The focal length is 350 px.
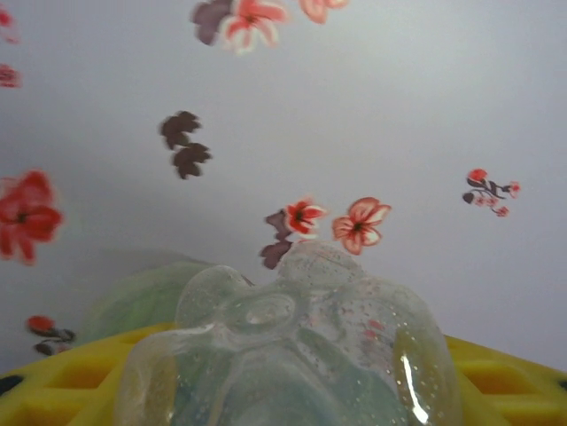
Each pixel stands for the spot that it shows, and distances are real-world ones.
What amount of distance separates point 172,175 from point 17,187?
0.525 ft

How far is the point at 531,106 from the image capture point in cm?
33.6

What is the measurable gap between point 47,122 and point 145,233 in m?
0.142

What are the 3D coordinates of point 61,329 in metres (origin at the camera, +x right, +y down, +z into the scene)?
(-0.274, 0.144, 0.426)

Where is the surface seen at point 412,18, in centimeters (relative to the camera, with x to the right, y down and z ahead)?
(11.4, -17.1, 30.4)

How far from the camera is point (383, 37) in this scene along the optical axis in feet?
1.015

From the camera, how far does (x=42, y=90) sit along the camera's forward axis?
31.7cm

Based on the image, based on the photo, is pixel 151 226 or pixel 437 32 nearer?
pixel 437 32

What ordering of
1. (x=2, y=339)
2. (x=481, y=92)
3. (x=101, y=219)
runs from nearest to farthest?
(x=481, y=92) < (x=101, y=219) < (x=2, y=339)

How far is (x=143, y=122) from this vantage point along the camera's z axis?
0.332 m

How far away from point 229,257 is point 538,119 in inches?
13.73

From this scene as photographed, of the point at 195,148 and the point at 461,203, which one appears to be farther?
the point at 461,203

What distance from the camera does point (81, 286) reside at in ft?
1.321

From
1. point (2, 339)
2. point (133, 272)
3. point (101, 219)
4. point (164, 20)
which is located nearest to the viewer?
point (164, 20)

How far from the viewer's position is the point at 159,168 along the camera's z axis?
0.351 metres

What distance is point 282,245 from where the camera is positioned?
39.1cm

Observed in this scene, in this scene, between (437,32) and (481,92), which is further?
(481,92)

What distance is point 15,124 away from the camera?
0.328m

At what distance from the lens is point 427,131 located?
345 mm

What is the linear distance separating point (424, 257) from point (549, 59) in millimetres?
227

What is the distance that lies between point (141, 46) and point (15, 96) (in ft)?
0.422

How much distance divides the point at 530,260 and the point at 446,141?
191mm

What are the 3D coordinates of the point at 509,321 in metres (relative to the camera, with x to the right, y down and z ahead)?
(0.293, 0.141, 0.446)
